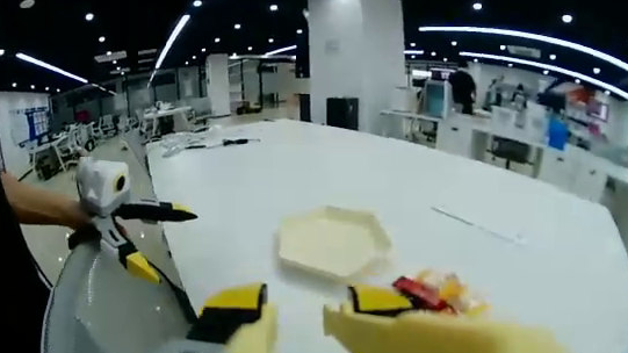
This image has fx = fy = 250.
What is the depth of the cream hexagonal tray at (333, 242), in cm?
47.0
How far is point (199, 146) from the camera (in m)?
1.182
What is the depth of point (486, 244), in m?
0.416
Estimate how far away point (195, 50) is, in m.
4.914
